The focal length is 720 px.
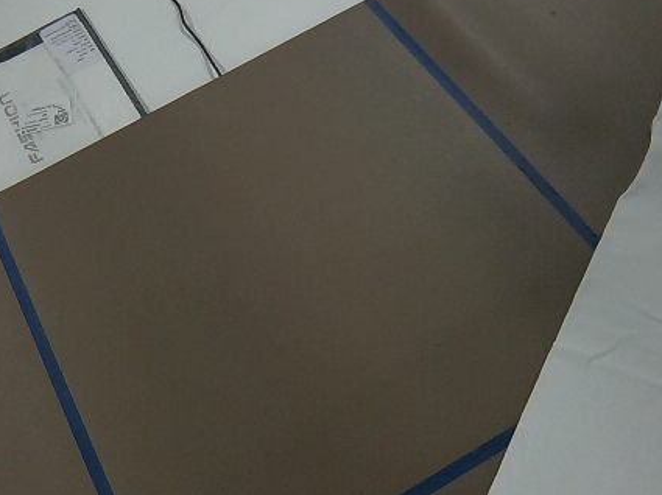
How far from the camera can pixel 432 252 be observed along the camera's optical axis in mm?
566

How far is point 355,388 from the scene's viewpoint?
1.698 feet

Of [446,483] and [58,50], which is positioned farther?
[58,50]

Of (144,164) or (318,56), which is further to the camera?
(318,56)

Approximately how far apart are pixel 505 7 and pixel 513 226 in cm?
22.9

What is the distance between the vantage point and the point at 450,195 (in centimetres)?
58.9

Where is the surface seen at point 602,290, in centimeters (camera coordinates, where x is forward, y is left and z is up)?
(54.1, -19.4, -3.1)

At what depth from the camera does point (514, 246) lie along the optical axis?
1.847ft

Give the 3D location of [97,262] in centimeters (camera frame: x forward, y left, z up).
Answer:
(58.1, 19.2, -1.2)

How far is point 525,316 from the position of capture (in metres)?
0.535

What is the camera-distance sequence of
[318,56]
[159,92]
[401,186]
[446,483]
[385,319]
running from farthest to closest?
[159,92] > [318,56] > [401,186] > [385,319] > [446,483]

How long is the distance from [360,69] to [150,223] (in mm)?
233

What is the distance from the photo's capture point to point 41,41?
85.1 centimetres

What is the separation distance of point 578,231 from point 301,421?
0.253 m

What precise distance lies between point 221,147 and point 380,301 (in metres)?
0.201

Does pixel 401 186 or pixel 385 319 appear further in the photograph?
pixel 401 186

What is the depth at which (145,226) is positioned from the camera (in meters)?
0.596

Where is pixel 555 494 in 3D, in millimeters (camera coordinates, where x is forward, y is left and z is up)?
(475, -144, -159)

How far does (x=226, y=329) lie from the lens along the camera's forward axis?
1.791ft

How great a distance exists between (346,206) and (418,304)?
10.3 centimetres

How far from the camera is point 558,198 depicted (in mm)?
581

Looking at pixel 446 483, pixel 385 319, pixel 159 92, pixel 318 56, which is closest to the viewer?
pixel 446 483

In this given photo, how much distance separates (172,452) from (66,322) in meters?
0.140
